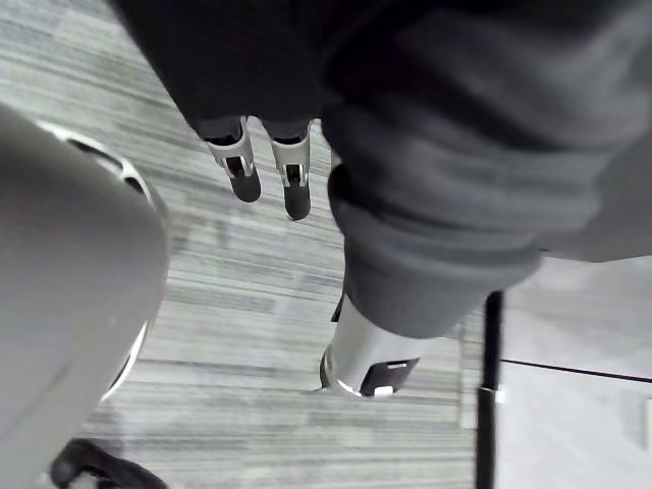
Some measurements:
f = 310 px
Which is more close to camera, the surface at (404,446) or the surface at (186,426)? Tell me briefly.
Going with the surface at (186,426).
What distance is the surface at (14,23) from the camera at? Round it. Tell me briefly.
Estimated at 47 cm.
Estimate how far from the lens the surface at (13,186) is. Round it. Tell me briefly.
Approximately 8 cm.
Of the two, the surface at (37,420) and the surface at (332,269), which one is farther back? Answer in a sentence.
The surface at (332,269) sits farther back.
